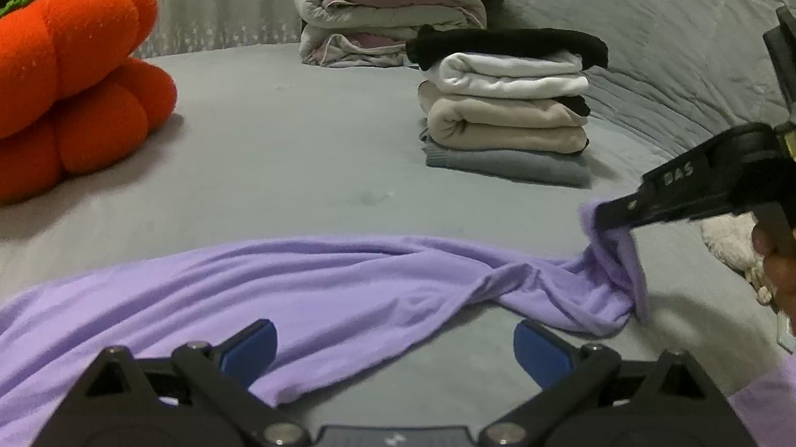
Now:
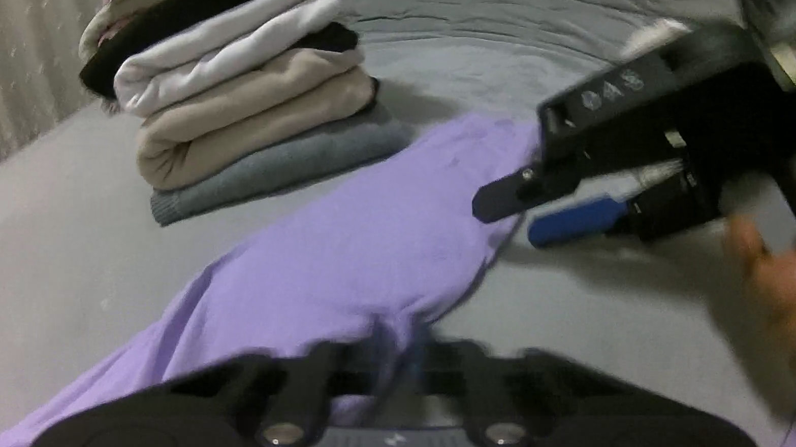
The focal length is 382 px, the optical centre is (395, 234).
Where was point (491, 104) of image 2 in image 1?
[636, 181]
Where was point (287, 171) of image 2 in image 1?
[523, 169]
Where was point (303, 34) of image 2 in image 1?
[561, 94]
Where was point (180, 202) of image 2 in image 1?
[451, 157]
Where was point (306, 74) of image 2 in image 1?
[557, 119]
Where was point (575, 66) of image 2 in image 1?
hidden
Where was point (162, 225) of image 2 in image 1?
[428, 165]
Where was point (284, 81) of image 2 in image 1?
[543, 117]
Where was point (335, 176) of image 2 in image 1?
[547, 185]
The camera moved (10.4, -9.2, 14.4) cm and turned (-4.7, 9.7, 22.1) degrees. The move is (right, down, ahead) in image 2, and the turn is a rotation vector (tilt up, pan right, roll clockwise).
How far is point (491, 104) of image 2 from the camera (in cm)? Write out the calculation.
Match in image 1: (636, 181)
Lens distortion: too large to triangulate
Estimated depth: about 31.8 cm
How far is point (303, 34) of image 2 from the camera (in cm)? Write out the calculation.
Match in image 1: (561, 94)
Lens distortion: too large to triangulate
Estimated depth: about 22.0 cm
